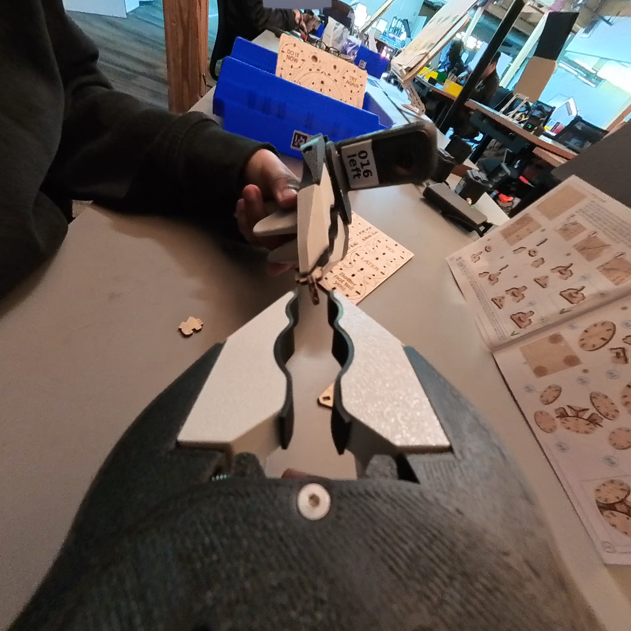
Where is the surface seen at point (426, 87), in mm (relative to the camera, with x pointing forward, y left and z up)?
(3480, -1428, 2957)

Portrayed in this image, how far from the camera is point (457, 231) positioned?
1.697 feet

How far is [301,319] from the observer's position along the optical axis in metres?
0.252

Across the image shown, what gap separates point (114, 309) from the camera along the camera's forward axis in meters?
0.201

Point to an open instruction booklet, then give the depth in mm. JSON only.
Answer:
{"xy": [549, 307], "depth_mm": 285}

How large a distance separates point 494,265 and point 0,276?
0.479 m

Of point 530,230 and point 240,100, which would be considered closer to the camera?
point 530,230

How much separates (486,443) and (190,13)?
2088 mm

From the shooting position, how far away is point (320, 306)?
0.273 metres

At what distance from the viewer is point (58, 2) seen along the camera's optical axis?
0.702ft

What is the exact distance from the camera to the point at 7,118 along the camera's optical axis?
6.82 inches

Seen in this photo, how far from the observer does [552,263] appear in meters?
0.304

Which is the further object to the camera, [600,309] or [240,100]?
[240,100]

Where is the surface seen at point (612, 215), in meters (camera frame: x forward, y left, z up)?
(0.277, -0.305, 0.103)

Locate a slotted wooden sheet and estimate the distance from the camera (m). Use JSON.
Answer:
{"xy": [372, 262], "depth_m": 0.349}

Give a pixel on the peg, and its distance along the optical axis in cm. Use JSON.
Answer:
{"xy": [314, 294], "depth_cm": 15.8}

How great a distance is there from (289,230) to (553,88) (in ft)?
24.784

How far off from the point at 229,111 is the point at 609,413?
0.588m

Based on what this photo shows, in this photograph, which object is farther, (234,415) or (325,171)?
(325,171)

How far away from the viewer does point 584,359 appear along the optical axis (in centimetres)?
24.7
